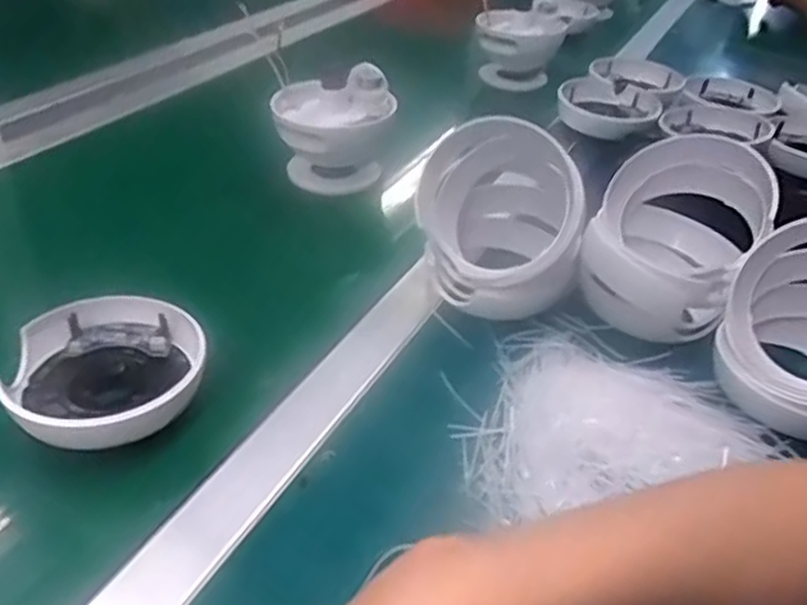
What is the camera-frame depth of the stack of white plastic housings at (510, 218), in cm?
57.1
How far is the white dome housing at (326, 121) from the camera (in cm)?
71.6
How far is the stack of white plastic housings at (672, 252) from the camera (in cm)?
56.3
